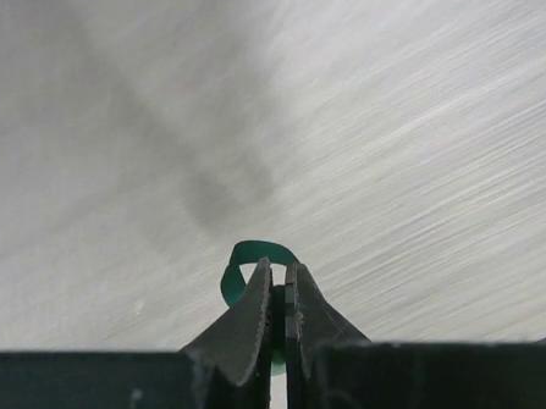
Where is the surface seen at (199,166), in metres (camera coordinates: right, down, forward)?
(-0.028, -0.015, 0.186)

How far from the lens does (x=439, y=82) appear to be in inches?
7.04

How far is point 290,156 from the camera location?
0.622 feet

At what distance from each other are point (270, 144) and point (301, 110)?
0.70 inches

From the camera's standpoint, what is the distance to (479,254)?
0.792 feet

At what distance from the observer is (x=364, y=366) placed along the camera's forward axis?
0.109 feet

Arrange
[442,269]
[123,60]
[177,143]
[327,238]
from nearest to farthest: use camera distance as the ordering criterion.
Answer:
[123,60] → [177,143] → [327,238] → [442,269]

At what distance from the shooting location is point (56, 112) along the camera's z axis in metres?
0.17

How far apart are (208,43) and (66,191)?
7.9 centimetres

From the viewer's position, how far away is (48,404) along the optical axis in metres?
0.03

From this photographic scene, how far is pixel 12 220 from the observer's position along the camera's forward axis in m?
0.19

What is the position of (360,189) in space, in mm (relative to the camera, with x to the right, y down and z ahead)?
(38, -6, 205)

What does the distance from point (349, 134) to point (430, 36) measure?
0.05 m

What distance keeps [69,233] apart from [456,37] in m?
0.17

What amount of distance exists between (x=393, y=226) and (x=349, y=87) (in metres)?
0.07

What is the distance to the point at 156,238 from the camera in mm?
204

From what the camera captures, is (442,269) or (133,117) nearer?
(133,117)

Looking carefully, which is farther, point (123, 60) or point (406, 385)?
point (123, 60)

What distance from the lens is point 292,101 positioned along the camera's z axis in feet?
0.57

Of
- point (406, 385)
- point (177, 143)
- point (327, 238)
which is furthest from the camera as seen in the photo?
point (327, 238)

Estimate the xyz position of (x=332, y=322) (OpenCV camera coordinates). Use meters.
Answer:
(0.012, 0.023, 0.093)

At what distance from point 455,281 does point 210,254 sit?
131mm
